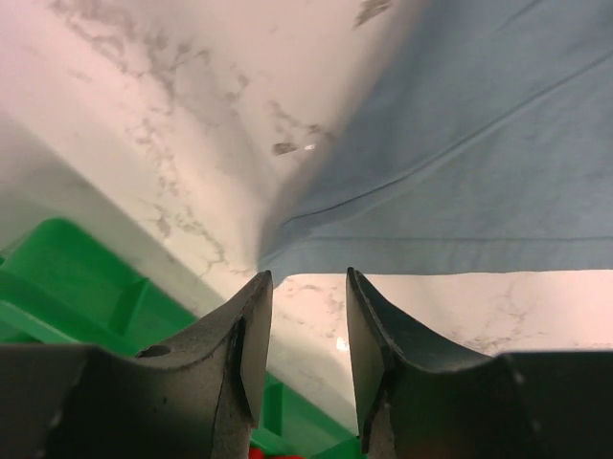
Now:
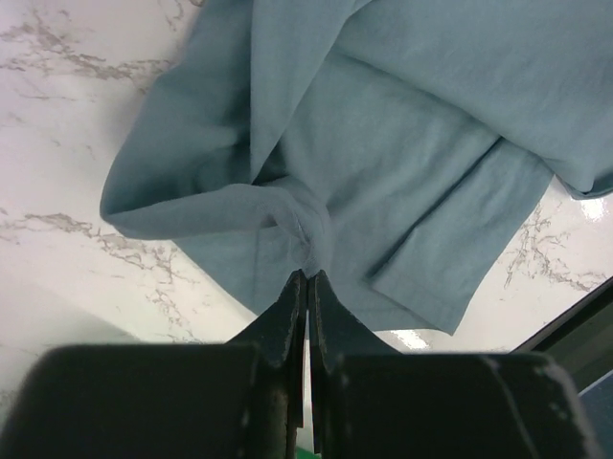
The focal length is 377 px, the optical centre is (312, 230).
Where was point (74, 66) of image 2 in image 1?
out of view
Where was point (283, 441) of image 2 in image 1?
on the gripper
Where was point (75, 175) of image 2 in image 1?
out of view
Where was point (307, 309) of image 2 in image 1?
on the gripper
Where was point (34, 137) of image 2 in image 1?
out of view
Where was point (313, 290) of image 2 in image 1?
on the gripper
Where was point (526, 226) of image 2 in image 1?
out of view
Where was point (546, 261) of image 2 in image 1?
out of view
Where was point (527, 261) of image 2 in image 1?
out of view
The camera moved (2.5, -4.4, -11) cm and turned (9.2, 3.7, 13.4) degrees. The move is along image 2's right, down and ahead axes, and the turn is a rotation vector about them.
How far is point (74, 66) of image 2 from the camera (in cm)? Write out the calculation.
Same point in image 1: out of view, so can't triangulate
Estimated depth ≈ 19.1 cm
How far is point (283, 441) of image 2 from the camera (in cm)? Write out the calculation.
Same point in image 1: it moves with the camera, so can't triangulate
Estimated depth ≈ 6.0 cm
